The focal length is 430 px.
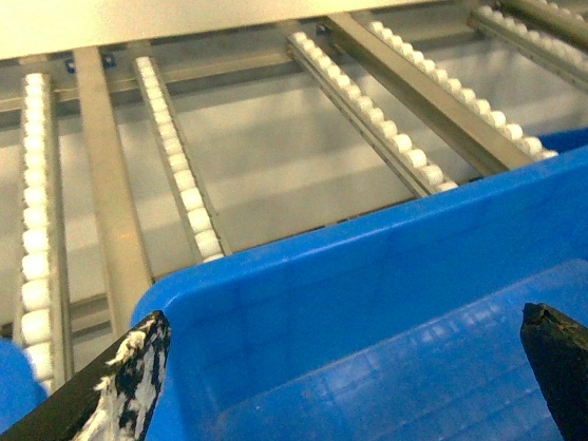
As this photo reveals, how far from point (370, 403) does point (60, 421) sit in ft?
0.98

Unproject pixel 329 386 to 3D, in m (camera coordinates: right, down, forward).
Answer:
(0.029, 0.132, 0.334)

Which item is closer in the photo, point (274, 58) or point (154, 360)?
point (154, 360)

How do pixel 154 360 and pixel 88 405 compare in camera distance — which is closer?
pixel 88 405

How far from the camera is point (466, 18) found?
3.100 ft

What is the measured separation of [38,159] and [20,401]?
46.7 centimetres

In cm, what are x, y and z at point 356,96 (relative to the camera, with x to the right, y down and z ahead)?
(9.8, -19.4, 67.3)

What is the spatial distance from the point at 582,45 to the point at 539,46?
93 mm

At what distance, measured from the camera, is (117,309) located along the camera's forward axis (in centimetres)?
36.8

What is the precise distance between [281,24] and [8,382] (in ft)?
2.55

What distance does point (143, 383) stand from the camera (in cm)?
8.4

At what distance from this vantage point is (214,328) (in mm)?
232

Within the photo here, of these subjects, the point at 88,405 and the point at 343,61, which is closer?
the point at 88,405

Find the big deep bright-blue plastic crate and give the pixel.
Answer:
(409,282)

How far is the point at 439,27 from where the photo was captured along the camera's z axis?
93.3cm

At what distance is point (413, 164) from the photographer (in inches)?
22.33

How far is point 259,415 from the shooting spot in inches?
12.50

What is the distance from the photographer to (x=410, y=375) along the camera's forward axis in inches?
13.54
